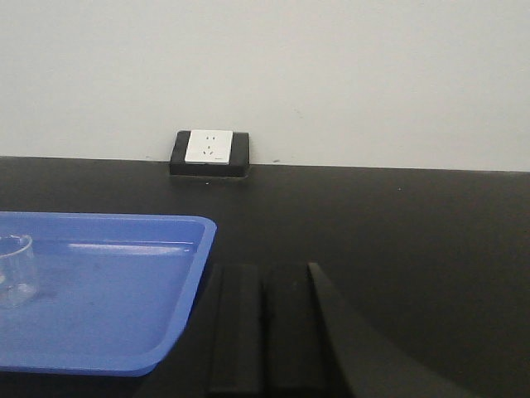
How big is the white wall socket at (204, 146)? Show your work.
Actual span ≈ 8.4 cm
Edges: (187, 146), (230, 147)
Span in the image = sqrt((230 - 187)^2 + (147 - 146)^2) = 43 px
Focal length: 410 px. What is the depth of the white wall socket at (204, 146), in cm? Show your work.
Depth = focal length * actual span / span in the image = 410 * 8.4 / 43 = 80.1 cm
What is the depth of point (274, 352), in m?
0.082
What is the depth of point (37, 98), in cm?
84.9
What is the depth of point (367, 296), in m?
0.426
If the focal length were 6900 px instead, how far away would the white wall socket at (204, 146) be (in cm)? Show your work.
Depth = focal length * actual span / span in the image = 6900 * 8.4 / 43 = 1347.9 cm
